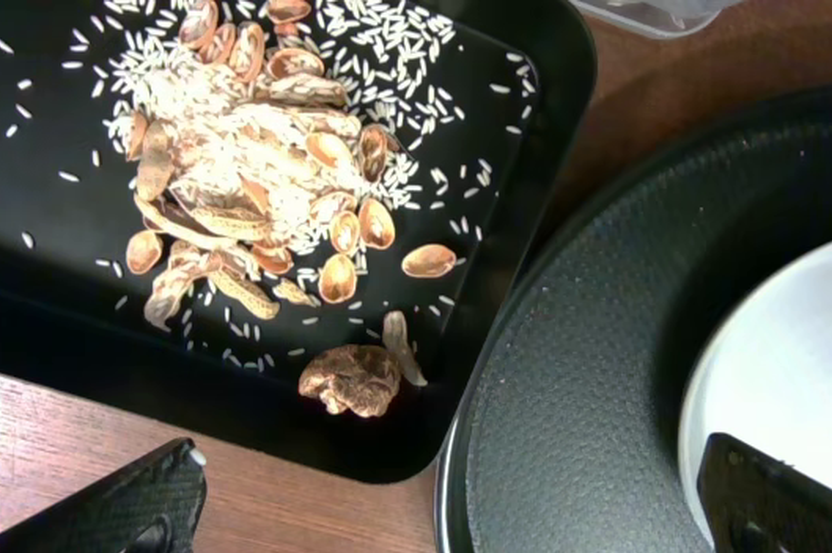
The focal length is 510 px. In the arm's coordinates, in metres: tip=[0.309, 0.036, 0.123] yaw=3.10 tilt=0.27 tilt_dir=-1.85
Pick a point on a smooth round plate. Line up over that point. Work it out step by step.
Smooth round plate: pixel (823, 384)
Where the gripper would land: (435, 306)
Error right in the picture ≈ 0.185 m
Error up in the picture ≈ -0.039 m
Picture right, in the arm's axes = (cos(yaw), sin(yaw)) = (cos(3.10), sin(3.10)) = (-0.999, 0.042)
Picture up, in the arm's axes = (-sin(yaw), cos(yaw)) = (-0.042, -0.999)
Move = error right · picture right + error up · picture up = 0.185 · (-0.999, 0.042) + (-0.039) · (-0.042, -0.999) = (-0.183, 0.047) m
New position = tip + move = (0.309, 0.036) + (-0.183, 0.047) = (0.126, 0.083) m
Distance to move = √((-0.183)² + 0.047²) = 0.189 m
Lined up already (within 0.02 m)? 0.189 ≥ 0.02, so no
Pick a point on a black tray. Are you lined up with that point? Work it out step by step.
Black tray: pixel (40, 330)
Where the gripper would land: (435, 306)
Error right in the picture ≈ -0.155 m
Error up in the picture ≈ -0.005 m
Picture right, in the arm's axes = (cos(yaw), sin(yaw)) = (cos(3.10), sin(3.10)) = (-0.999, 0.042)
Picture up, in the arm's axes = (-sin(yaw), cos(yaw)) = (-0.042, -0.999)
Move = error right · picture right + error up · picture up = -0.155 · (-0.999, 0.042) + (-0.005) · (-0.042, -0.999) = (0.155, -0.002) m
New position = tip + move = (0.309, 0.036) + (0.155, -0.002) = (0.464, 0.034) m
Distance to move = √(0.155² + (-0.002)²) = 0.155 m
Lined up (within 0.02 m)? 0.155 ≥ 0.02, so no
